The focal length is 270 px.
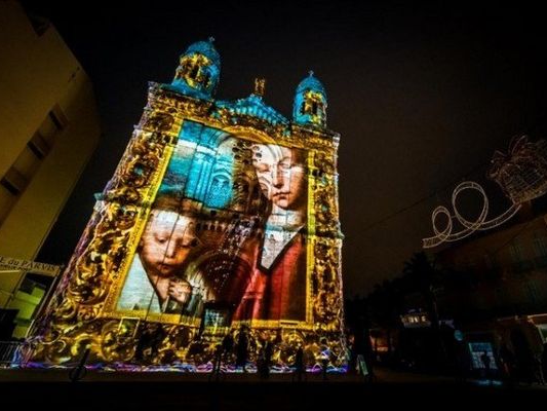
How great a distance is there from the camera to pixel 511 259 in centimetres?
2343

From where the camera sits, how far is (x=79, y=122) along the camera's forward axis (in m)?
19.8

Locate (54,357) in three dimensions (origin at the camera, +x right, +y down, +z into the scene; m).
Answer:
(-8.19, 5.66, 9.94)

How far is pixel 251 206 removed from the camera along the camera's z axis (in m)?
15.8

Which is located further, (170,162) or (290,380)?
(170,162)

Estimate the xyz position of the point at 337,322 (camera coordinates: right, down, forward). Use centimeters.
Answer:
(326, 600, 1396)

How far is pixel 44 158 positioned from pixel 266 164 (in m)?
14.6

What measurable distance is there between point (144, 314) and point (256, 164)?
33.7ft

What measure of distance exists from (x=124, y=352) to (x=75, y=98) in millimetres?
17368

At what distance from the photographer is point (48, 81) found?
50.4 ft

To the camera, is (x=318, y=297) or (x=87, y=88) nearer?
(x=318, y=297)

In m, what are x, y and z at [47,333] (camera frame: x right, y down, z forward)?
(-8.71, 4.92, 10.23)

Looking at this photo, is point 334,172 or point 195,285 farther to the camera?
point 334,172

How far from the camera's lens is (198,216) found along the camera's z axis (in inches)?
567

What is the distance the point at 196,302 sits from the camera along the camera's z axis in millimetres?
12725

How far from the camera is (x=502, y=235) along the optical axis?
24.5m

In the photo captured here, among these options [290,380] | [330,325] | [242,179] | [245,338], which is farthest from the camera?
[242,179]

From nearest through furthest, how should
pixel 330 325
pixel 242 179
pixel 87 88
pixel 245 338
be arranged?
pixel 245 338
pixel 330 325
pixel 242 179
pixel 87 88

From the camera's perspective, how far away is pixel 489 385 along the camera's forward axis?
396 inches

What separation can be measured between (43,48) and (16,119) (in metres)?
4.40

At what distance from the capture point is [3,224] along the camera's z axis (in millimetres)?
15155

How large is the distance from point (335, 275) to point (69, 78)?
67.4 ft

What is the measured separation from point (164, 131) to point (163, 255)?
7.40 metres
